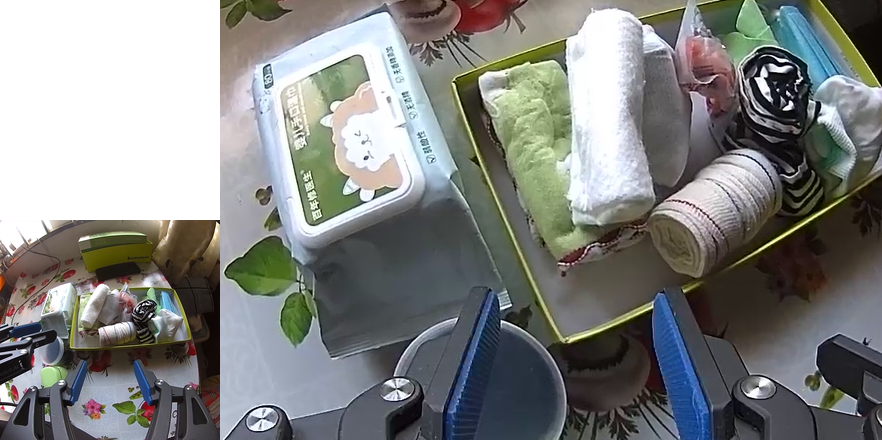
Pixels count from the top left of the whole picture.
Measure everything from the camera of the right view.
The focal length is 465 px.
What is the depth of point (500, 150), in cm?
25.8
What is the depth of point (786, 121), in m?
0.231
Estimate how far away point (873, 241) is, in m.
0.279
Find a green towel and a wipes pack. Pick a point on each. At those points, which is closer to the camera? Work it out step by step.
Green towel: at (530, 137), depth ≈ 22.9 cm
Wipes pack: at (350, 137), depth ≈ 19.2 cm
Comparison: 19.2 < 22.9
Answer: wipes pack
